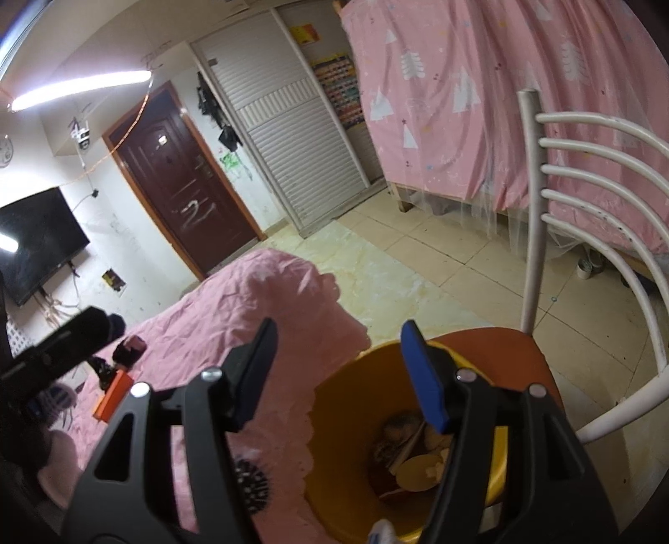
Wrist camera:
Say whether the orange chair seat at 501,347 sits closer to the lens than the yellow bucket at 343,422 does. No.
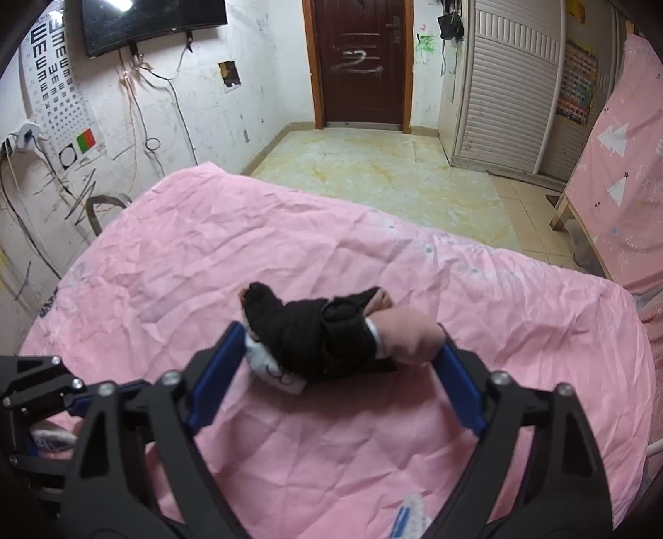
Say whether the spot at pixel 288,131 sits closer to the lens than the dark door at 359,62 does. No.
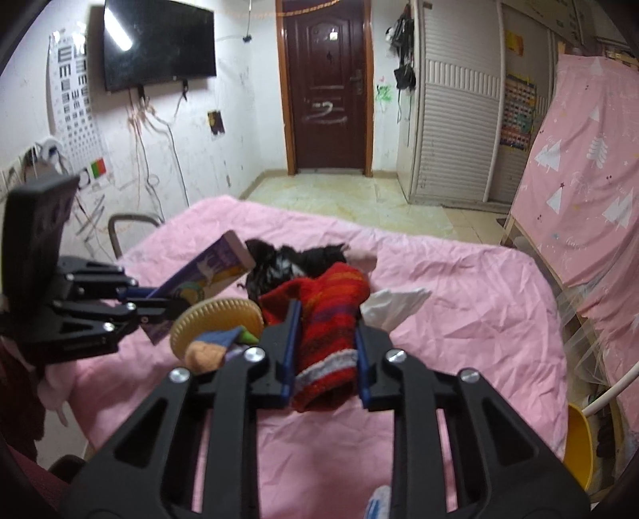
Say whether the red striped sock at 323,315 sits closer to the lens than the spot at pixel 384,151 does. Yes.
